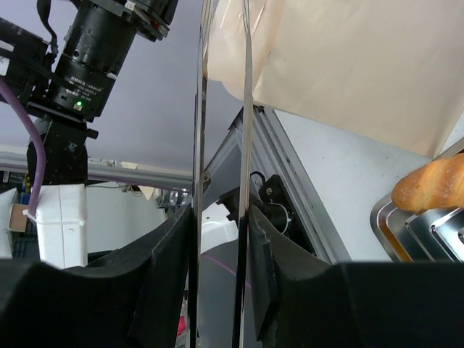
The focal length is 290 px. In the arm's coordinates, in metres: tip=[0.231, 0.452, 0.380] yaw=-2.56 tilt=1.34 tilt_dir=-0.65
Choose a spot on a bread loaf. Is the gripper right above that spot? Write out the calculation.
Bread loaf: pixel (433, 186)
Where the gripper would land: (462, 240)
Error right in the image ≈ -0.006 m
Error up in the image ≈ 0.062 m
Image right, in the arm's axes = (cos(yaw), sin(yaw)) = (cos(-2.56), sin(-2.56)) = (-0.836, -0.549)
Image up, in the arm's axes = (-sin(yaw), cos(yaw)) = (0.549, -0.836)
Move = error right × image right + error up × image up = -0.006 × (-0.836, -0.549) + 0.062 × (0.549, -0.836) = (0.039, -0.049) m
New position = tip + move = (0.231, 0.452) + (0.039, -0.049) = (0.270, 0.403) m
Length of the move = √(0.039² + (-0.049)²) = 0.063 m
Lined up (within 0.02 m)? 0.063 ≥ 0.02, so no
